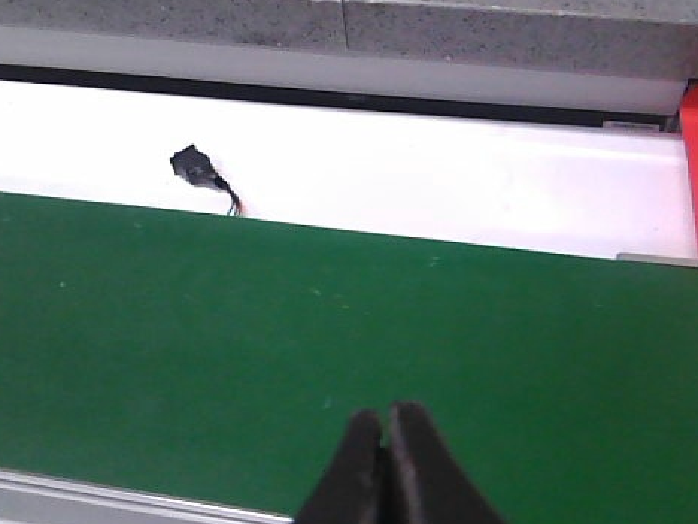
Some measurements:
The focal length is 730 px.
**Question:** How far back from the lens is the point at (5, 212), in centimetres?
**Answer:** It's about 39.9 centimetres away.

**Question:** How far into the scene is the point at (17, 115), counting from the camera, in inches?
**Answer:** Around 22.0 inches.

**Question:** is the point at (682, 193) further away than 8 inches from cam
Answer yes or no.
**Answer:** Yes.

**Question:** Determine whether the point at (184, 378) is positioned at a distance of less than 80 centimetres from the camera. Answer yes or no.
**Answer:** Yes.

